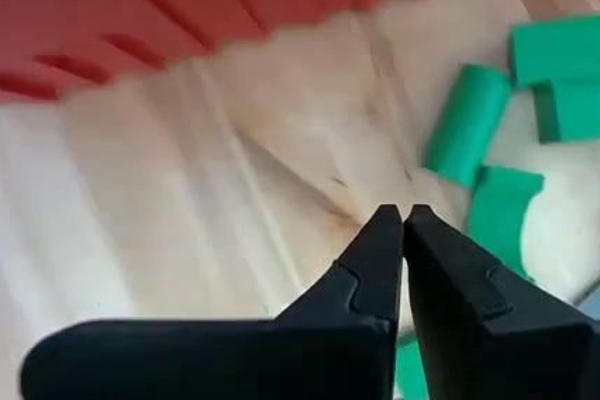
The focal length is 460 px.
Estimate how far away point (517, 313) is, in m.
0.06
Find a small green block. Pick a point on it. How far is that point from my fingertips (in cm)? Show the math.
Where the fingertips would meet: at (412, 224), depth ≈ 10.9 cm
Small green block: at (575, 117), depth ≈ 23.1 cm
Forward = object depth - fingertip depth = 23.1 - 10.9 = 12.2 cm
Right of the fingertips ≈ 9.4 cm
Down from the fingertips ≈ -3.3 cm
Straight-line distance = sqrt(forward^2 + right^2 + down^2) = sqrt(12.2^2 + 9.4^2 + (-3.3)^2) = 15.8 cm
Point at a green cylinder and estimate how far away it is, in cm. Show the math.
Location: (480, 89)
Edges: (445, 177), (490, 68)
Apparent size = sqrt((490 - 445)^2 + (177 - 68)^2) = 118 px
Physical size ≈ 6.3 cm
Distance = focal length * physical size / apparent size = 460 * 6.3 / 118 = 24.6 cm
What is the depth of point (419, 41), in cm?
26.4
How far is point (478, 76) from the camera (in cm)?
24.3
